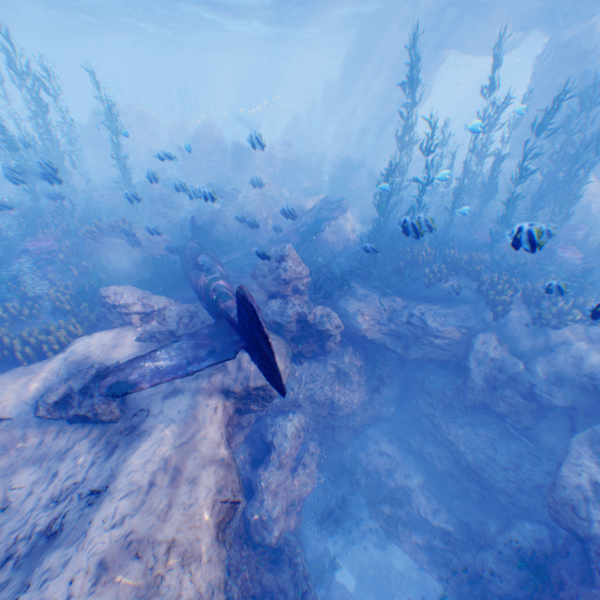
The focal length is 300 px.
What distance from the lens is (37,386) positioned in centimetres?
652

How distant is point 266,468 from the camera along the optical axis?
7.96 metres

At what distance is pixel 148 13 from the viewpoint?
28.5 metres

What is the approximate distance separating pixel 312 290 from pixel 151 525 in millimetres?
8493

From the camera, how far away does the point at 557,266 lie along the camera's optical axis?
11.2m

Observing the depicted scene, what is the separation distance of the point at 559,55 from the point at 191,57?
6385 cm

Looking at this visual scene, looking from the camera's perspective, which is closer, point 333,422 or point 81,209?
point 333,422

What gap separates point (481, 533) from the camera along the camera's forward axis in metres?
9.30

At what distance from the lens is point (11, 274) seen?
34.6 ft

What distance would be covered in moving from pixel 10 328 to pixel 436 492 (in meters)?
15.1

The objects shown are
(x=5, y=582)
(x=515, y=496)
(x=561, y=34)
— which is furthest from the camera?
(x=561, y=34)

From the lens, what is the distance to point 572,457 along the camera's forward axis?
6902 millimetres

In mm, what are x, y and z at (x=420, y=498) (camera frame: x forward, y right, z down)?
(10750, 4317, 7105)

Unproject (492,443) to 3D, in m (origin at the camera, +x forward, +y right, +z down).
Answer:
(9.47, 6.08, 4.54)

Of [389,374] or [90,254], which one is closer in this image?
[389,374]

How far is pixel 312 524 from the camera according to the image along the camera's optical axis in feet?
43.4

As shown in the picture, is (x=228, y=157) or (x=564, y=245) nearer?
(x=564, y=245)

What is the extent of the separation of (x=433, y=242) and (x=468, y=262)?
1.84 metres

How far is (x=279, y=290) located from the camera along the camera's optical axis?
9.32 metres

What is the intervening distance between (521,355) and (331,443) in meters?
7.10

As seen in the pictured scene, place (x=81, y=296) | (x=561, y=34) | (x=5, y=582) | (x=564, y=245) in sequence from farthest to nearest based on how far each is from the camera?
1. (x=561, y=34)
2. (x=564, y=245)
3. (x=81, y=296)
4. (x=5, y=582)

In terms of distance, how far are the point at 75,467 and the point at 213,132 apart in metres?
24.1

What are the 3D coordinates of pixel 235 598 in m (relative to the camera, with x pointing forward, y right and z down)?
(6.17, -1.32, 6.14)
